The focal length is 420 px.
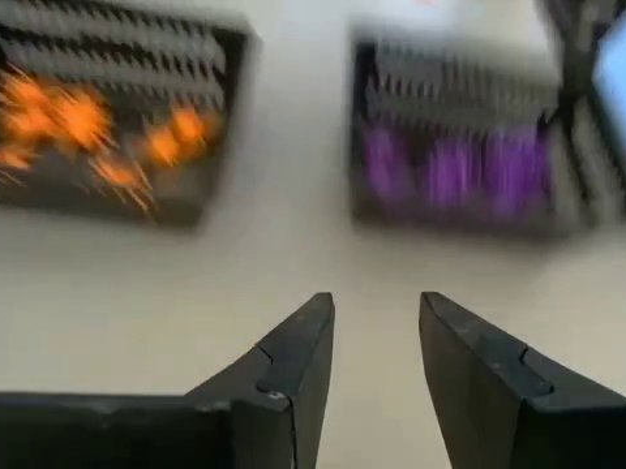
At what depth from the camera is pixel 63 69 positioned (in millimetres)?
247

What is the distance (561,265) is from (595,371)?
6.6 centimetres

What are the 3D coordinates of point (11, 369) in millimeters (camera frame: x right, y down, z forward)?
(-127, 57, 178)

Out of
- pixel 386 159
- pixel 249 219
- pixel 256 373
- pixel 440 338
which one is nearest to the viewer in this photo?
pixel 256 373

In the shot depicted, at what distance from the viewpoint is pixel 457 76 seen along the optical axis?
26.6cm

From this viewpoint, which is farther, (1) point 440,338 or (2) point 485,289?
(2) point 485,289

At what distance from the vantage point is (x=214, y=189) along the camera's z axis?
0.235 metres

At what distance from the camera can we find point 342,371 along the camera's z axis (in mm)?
204

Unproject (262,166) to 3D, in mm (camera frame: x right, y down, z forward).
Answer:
(-30, -41, 256)

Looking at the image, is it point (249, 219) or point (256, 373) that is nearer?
point (256, 373)

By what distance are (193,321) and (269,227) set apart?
65mm

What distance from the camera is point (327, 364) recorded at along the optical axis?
0.098 metres

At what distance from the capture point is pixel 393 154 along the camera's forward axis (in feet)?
0.894

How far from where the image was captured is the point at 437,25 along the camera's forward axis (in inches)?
14.40

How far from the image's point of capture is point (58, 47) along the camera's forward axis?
23.8 cm

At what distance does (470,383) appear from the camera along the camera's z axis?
7.2 centimetres

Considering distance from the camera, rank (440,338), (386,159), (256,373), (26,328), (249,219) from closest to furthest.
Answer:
1. (256,373)
2. (440,338)
3. (26,328)
4. (249,219)
5. (386,159)

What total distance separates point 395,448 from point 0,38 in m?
0.297

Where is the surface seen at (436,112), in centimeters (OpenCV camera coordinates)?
(8.4, -8.3, 28.5)

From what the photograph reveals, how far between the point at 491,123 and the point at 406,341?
0.171 metres

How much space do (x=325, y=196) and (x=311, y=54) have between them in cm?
12.8

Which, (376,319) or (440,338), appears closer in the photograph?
(440,338)

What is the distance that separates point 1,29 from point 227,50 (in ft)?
0.399
